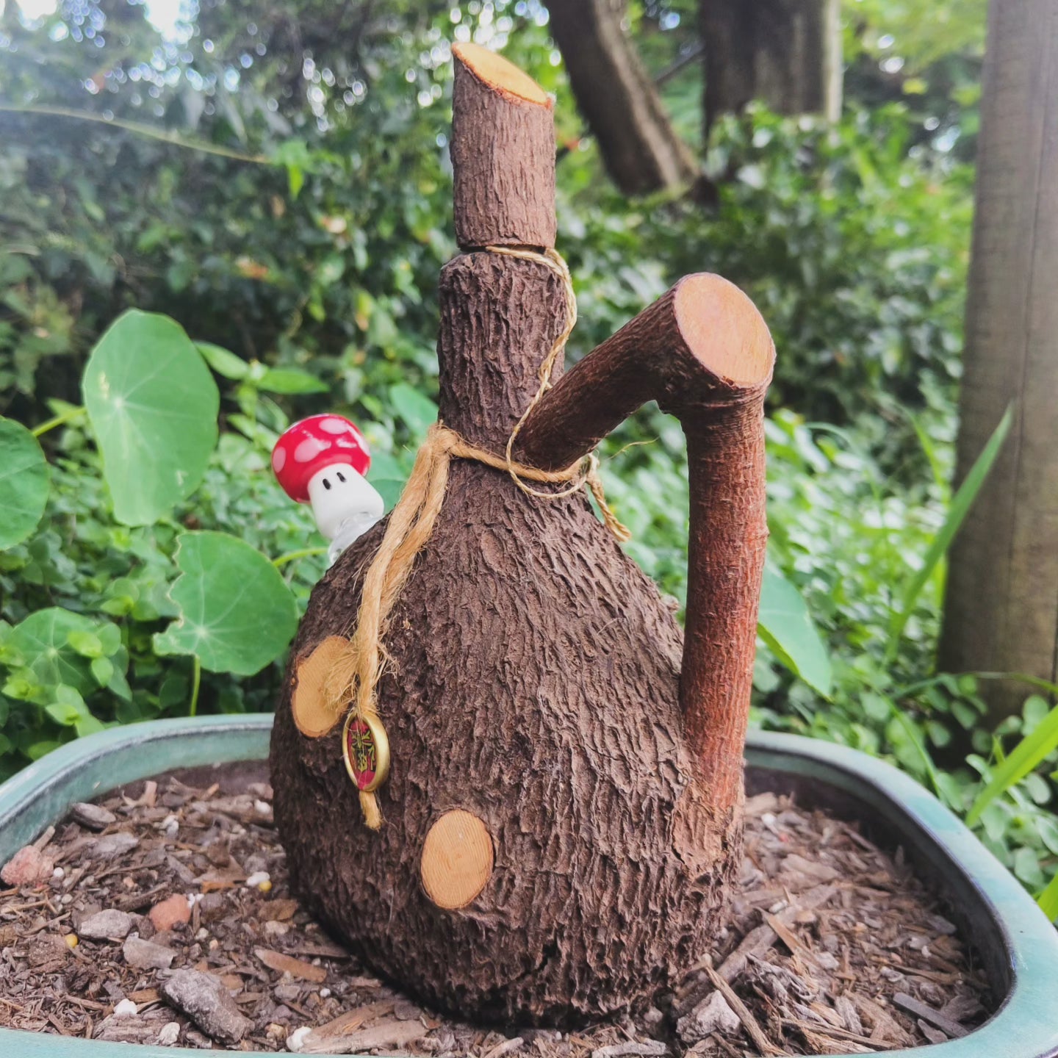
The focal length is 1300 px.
**Could you tell me the width of the wooden bark sculpture?**
Probably around 126 millimeters.

**For a two-finger grasp, how wide is the wood chip at x=929, y=1015?**
I'd say 8 millimeters.

**Please report the distance between the lens and the gold medallion pendant.**
371 millimeters.

**So how long's the gold medallion pendant?**
24 millimeters.

**The length of the wooden bark sculpture is what?**
It comes to about 261 millimeters.

